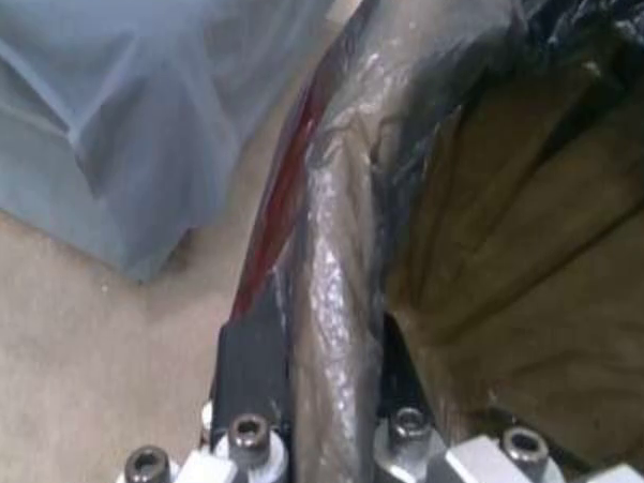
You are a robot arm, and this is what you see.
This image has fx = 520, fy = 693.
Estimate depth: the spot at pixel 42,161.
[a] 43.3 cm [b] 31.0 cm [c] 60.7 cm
[c] 60.7 cm
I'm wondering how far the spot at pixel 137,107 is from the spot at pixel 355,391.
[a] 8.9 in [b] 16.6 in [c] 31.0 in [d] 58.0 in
[b] 16.6 in
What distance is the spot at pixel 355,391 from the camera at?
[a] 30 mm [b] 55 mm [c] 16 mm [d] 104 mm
[d] 104 mm
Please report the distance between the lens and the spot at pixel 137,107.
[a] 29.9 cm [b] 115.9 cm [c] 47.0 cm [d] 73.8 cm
[c] 47.0 cm
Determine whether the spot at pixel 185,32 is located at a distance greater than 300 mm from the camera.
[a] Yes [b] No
[a] Yes
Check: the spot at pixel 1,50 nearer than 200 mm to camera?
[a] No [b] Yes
[a] No
